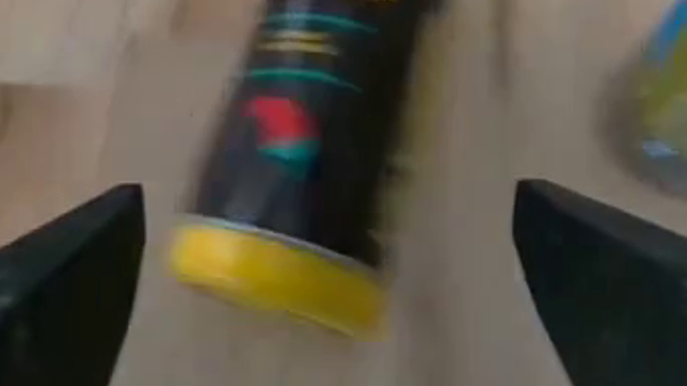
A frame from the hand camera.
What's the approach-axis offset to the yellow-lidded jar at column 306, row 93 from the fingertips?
It's 3.9 cm.

